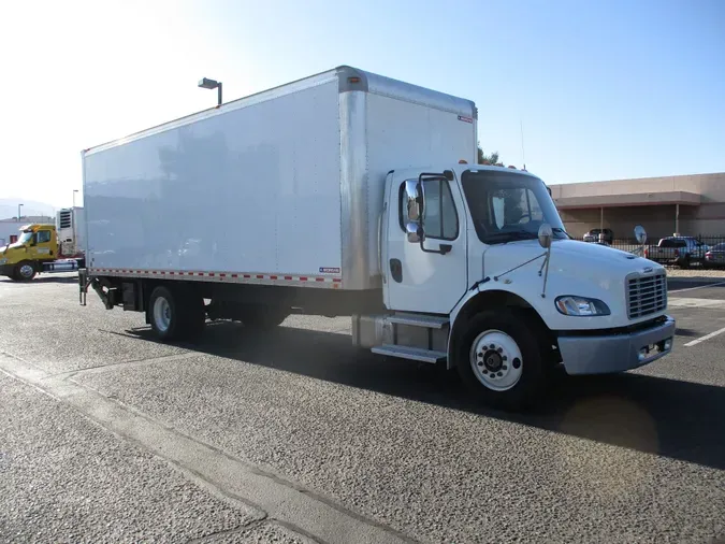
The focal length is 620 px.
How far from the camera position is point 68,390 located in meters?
7.38

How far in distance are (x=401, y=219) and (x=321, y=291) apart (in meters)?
1.77

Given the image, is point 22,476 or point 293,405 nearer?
point 22,476

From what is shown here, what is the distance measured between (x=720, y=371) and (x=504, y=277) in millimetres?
3565

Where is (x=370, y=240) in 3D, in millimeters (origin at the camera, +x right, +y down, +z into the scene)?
(91, -385, 7594)

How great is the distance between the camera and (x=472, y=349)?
6422mm

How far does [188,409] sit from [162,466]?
5.53 ft

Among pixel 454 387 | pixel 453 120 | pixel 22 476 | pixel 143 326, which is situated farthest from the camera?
pixel 143 326

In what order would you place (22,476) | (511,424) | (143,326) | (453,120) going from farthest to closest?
(143,326), (453,120), (511,424), (22,476)

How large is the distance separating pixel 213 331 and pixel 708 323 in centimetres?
966

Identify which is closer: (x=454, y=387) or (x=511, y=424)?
(x=511, y=424)

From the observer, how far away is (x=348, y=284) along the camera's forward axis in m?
7.55

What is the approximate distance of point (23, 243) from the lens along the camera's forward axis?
32.0 metres

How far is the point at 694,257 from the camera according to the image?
2873cm

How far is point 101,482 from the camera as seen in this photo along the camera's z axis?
15.0ft

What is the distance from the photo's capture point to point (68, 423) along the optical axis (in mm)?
6078

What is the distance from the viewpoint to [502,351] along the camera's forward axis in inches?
243

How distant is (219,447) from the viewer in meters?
5.29

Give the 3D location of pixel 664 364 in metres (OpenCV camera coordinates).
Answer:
(3.94, 1.21, 8.16)

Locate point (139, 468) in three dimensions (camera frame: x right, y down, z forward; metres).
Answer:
(-1.72, 1.51, 4.82)

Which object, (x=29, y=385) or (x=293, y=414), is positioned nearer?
(x=293, y=414)

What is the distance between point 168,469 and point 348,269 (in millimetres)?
3403

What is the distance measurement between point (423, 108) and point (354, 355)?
3.74 m
